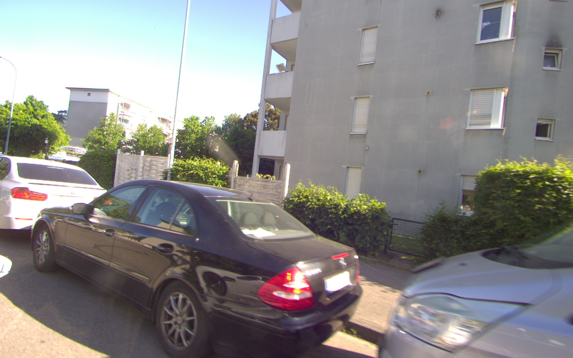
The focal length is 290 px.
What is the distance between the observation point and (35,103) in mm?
27239

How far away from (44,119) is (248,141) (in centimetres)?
2158

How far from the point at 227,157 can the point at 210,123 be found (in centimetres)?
2470

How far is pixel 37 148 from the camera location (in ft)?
91.5

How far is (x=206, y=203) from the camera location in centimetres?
268

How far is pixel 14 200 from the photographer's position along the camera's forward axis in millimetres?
4782

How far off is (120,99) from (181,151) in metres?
33.5

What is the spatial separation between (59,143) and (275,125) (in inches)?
946

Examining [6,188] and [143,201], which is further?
[6,188]

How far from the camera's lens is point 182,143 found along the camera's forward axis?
140 feet

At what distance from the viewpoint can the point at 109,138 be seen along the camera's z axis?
56571 millimetres

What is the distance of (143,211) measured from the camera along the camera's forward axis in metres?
3.14

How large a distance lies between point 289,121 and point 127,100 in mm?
66193

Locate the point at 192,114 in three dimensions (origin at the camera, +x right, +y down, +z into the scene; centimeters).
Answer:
(-1524, -1113, 4688)

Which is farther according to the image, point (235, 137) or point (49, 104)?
point (49, 104)

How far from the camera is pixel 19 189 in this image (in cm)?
486

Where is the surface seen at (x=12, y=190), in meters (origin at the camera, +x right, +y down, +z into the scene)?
(-4.54, 0.06, 4.86)

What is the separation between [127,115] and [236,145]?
55.5m

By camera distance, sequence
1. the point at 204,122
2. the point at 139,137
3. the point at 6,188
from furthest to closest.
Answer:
the point at 139,137
the point at 204,122
the point at 6,188

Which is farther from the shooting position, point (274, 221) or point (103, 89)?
point (103, 89)

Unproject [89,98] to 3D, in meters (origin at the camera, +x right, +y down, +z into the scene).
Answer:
(-42.69, -18.42, 63.22)

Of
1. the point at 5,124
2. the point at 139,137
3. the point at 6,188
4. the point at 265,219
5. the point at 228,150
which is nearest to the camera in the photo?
the point at 265,219

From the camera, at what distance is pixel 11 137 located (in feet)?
87.7
